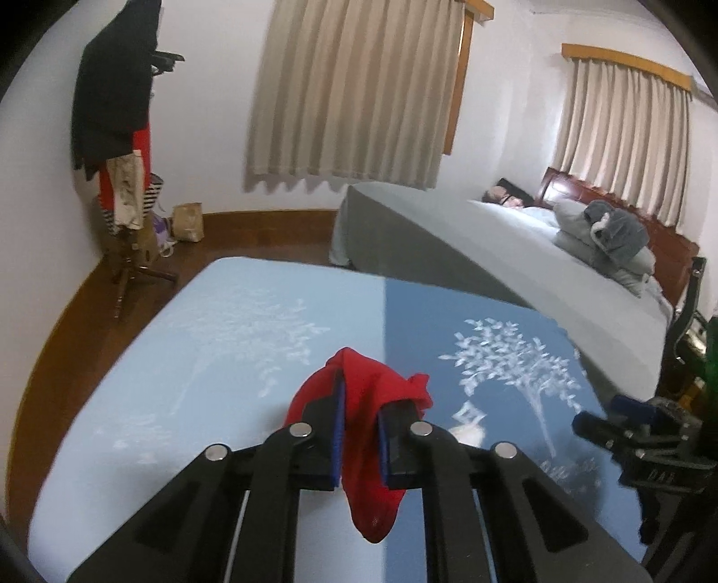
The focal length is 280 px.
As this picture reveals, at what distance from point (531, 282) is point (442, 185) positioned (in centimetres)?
197.4

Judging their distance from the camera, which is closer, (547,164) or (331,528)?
(331,528)

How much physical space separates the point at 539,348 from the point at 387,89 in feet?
6.783

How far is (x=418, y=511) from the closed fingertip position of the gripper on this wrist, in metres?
0.118

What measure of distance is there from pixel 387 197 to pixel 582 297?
0.983m

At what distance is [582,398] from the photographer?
0.821 ft

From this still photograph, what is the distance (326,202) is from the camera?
200.4 centimetres

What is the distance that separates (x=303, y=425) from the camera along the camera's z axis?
0.247 feet

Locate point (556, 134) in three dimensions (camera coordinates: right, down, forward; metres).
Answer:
(2.000, -1.738, 1.828)

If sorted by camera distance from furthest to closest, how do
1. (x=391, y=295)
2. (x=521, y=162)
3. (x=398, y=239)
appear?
1. (x=521, y=162)
2. (x=398, y=239)
3. (x=391, y=295)

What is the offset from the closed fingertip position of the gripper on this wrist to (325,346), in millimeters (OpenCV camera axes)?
(-34, 7, 149)

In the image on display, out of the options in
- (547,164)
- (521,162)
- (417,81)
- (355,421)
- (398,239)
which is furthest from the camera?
(521,162)

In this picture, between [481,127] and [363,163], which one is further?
[481,127]

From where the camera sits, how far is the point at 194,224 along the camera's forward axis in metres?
1.563

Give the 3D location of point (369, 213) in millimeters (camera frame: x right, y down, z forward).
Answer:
(55, -471, 1345)

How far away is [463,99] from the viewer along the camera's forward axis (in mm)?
1865

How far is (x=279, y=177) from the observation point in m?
1.754

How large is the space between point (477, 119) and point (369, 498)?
9.612 feet

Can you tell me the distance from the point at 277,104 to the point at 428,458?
1994mm

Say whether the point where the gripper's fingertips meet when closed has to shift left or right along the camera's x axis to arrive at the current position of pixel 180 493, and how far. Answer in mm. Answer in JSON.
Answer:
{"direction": "left", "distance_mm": 43}

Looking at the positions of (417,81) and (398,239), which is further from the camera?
(417,81)

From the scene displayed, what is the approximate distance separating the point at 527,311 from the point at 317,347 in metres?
0.365

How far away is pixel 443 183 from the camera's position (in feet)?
7.573

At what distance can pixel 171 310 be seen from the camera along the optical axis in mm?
280

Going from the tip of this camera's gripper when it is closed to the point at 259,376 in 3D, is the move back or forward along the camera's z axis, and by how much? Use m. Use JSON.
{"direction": "forward", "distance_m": 0.101}

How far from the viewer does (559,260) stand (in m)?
1.004

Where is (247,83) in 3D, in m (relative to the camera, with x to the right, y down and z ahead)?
(-0.734, -1.471, 1.257)
